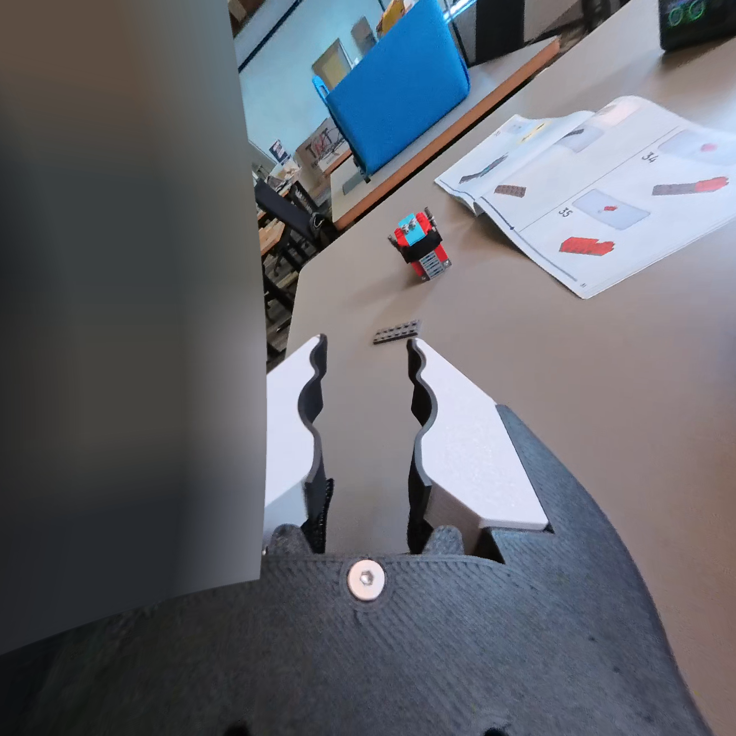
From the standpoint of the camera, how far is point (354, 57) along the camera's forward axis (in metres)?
4.994

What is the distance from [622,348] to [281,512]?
0.573 ft

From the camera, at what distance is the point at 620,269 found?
18.2 centimetres

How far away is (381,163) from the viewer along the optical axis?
109.3 centimetres

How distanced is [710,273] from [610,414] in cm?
8.9

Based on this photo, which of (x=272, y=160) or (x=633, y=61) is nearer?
(x=633, y=61)

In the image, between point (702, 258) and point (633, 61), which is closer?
point (702, 258)

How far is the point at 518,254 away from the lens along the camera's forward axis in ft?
0.811

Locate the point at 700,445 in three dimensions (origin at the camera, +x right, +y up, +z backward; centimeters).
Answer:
(12.4, -2.9, -11.5)

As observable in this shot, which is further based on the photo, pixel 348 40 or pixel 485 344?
pixel 348 40

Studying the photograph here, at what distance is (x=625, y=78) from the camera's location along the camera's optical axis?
1.039 ft

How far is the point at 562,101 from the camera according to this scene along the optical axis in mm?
373

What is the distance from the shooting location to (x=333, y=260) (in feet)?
1.768

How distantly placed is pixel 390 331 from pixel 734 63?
32.5 cm

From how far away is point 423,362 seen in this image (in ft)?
0.377

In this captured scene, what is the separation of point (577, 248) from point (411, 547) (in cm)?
21.8

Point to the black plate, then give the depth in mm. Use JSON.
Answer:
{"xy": [396, 331], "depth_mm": 275}

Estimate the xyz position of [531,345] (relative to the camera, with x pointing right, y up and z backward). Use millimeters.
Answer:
(99, 13, -187)
